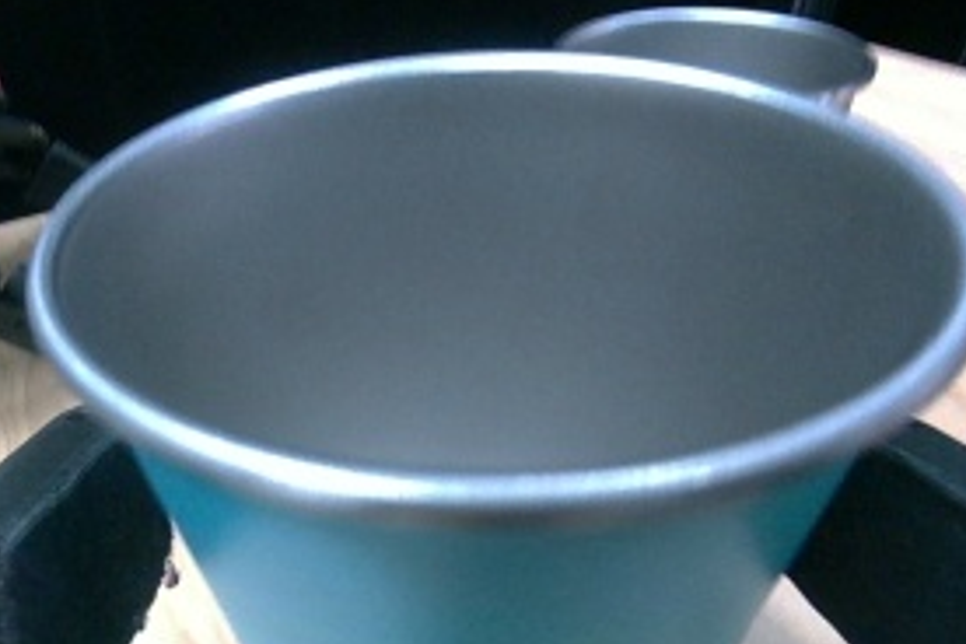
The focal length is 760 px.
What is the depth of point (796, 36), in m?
0.20
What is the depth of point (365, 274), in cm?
10.8
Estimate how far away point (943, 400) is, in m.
0.21
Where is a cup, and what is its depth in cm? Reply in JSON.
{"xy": [782, 50], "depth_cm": 20.7}
